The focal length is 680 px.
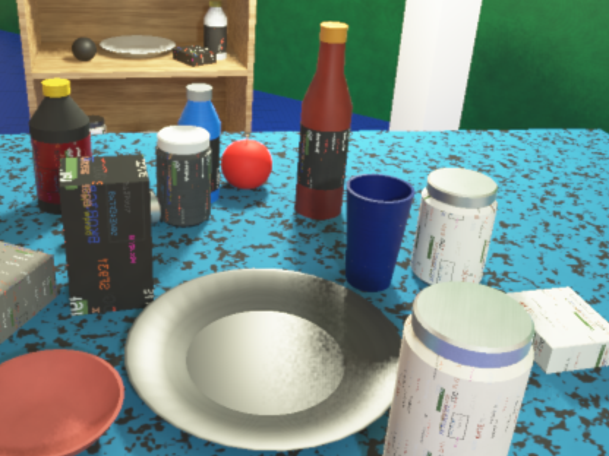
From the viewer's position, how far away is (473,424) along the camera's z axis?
404 millimetres

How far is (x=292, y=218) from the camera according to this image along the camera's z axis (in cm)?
83.3

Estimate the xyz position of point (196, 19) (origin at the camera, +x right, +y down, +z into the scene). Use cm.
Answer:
(-28.8, -55.9, 178.2)

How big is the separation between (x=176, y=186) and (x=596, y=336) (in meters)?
0.450

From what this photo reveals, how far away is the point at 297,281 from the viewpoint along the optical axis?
679 mm

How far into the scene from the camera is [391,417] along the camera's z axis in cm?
45.1

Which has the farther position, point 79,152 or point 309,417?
point 79,152

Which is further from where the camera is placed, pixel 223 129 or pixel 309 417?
pixel 223 129

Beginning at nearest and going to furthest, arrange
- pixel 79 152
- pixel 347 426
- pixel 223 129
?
1. pixel 347 426
2. pixel 79 152
3. pixel 223 129

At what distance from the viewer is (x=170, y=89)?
1855mm

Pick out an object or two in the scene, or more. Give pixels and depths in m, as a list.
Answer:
- bottle [324,130]: 0.780 m
- box [568,332]: 0.617 m
- plate [264,358]: 0.591 m

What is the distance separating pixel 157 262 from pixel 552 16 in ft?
7.548

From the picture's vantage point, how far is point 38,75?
1.466 m

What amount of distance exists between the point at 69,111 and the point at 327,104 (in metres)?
0.294

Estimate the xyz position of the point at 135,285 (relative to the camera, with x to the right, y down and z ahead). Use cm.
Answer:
(-15.9, 5.4, 63.3)

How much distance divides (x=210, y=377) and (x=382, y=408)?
143 mm

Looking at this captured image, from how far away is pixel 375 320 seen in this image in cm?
63.0

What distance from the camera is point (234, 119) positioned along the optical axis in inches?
70.56
